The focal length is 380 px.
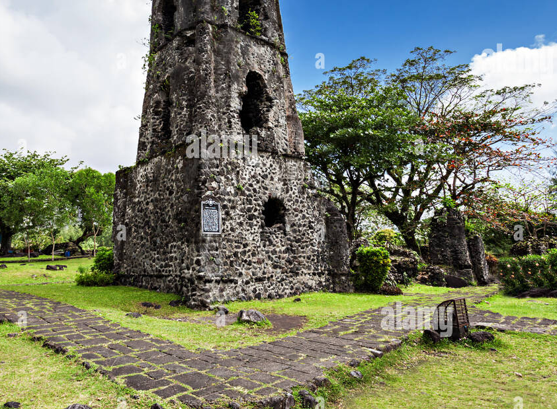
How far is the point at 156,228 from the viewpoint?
12.1 m

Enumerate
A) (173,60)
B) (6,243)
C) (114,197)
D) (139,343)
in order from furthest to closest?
(6,243)
(114,197)
(173,60)
(139,343)

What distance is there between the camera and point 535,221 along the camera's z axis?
840 inches

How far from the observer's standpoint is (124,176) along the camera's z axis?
1445cm

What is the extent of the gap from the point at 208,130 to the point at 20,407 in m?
8.66

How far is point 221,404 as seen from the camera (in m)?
3.57

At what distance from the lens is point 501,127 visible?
20.6 meters

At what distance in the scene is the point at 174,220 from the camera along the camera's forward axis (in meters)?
11.2

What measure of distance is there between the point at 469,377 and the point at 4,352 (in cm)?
610

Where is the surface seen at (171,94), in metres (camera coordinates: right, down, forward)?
(-3.52, -3.64, 12.03)

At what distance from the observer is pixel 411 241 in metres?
21.9

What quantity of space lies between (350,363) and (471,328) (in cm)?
331

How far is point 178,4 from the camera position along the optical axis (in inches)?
488

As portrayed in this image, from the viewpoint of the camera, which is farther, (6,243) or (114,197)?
(6,243)

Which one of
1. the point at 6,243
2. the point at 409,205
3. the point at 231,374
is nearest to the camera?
the point at 231,374

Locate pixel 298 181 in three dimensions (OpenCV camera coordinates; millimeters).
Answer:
(598, -836, 13510)

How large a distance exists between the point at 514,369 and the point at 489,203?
17258mm

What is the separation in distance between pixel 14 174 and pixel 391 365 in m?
35.5

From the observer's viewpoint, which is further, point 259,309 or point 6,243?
point 6,243

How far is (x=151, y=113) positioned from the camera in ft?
43.2

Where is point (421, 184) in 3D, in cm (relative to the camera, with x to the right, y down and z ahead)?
(714, -111, 2106)

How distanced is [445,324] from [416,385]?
8.08ft

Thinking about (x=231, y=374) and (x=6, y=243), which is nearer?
(x=231, y=374)
